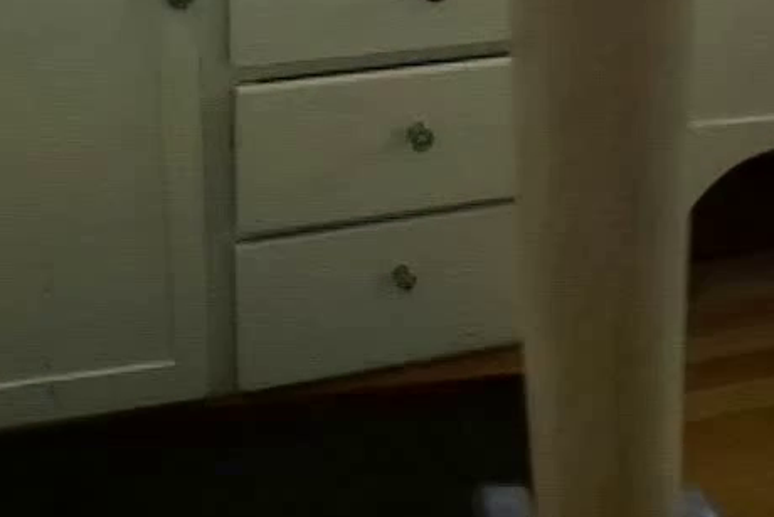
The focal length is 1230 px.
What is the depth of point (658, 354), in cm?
13.2
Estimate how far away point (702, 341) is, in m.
1.864
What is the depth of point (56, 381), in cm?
159.8
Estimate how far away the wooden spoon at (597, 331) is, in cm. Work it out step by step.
Actual span ≈ 1.7 cm
Edge pixels: (522, 334), (683, 328)
Apparent span = sqrt((683 - 522)^2 + (334 - 328)^2) = 161 px
Depth = focal length * actual span / apparent span = 1230 * 1.7 / 161 = 13.0 cm
